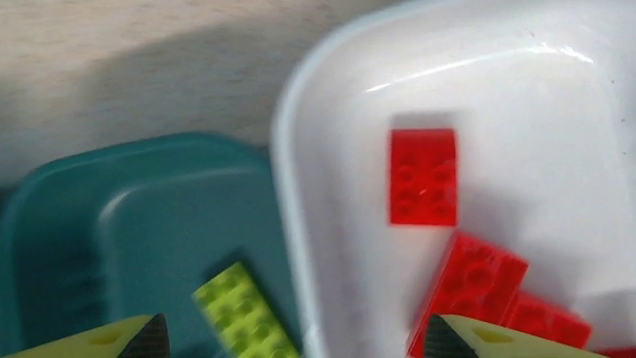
**If the green lego brick at (251,332) and the red lego at (424,154) swapped places, which one would move leftward in the picture, the red lego at (424,154) or the green lego brick at (251,332)?**
The red lego.

**Suppose the robot spins its wrist half a turn around the camera's viewing axis. Would the green lego brick at (251,332) then appear left or right of the red lego at (424,154)?**
Right.

**Measuring distance in pixels from the image's bottom edge, which of the green lego brick at (251,332) or the red lego at (424,154) is farther?**
The red lego.

**Scanning the photo from its left edge to its right, does the centre come after or before the green-filled teal tray at (111,235)?**
After.

**If the photo were flipped upside down, which of the green lego brick at (251,332) or the red lego at (424,154) would end up nearer the bottom edge?**
The red lego.

**If the robot was trying to centre the green-filled teal tray at (111,235), did its aim overshoot to the left?**
No.

